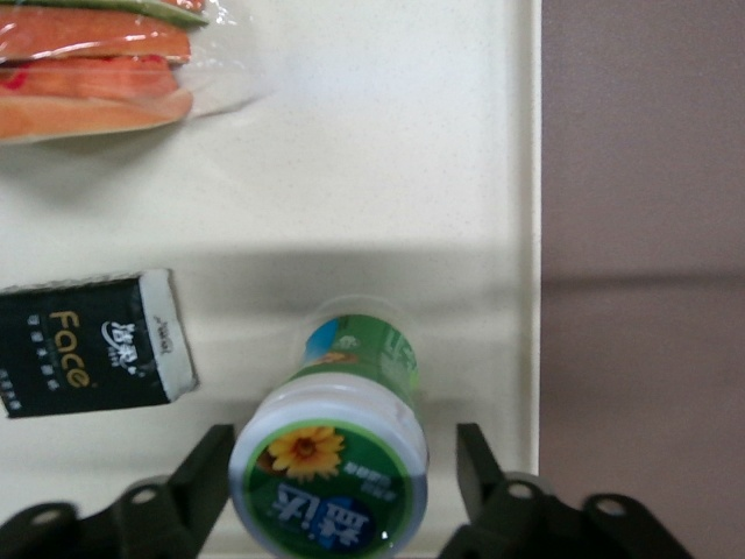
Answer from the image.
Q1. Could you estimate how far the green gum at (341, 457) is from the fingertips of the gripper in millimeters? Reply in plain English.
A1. The gap from the gripper tips to the green gum at (341, 457) is around 40 millimeters.

